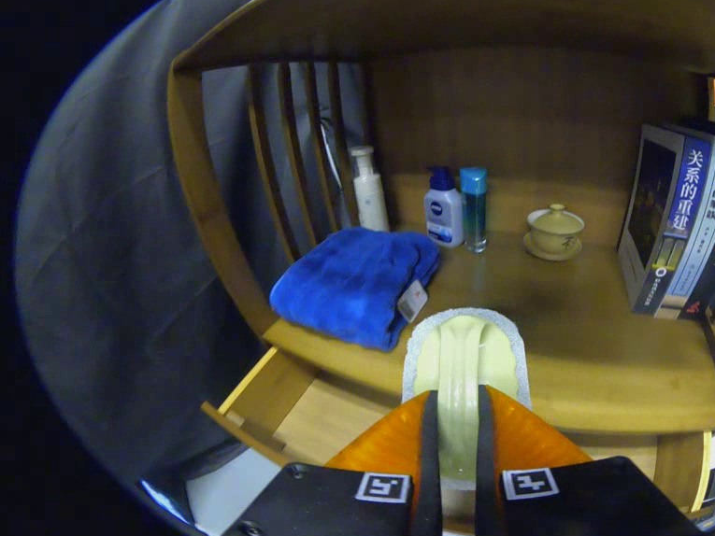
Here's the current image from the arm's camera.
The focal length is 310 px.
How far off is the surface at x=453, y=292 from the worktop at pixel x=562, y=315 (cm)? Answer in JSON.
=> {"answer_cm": 14.1}
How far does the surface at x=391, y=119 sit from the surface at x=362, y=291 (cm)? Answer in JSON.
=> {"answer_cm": 35.6}
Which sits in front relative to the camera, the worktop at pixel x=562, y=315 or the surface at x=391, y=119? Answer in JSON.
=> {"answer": "worktop at pixel x=562, y=315"}
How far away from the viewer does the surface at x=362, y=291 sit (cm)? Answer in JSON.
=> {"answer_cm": 32.8}
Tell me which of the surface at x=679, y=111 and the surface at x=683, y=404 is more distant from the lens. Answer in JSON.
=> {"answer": "surface at x=679, y=111"}
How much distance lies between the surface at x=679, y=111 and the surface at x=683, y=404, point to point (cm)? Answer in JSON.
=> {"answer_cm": 44.0}
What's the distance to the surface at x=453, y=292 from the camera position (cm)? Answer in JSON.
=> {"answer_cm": 37.5}
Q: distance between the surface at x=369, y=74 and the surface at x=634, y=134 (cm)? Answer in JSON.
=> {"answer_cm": 44.2}
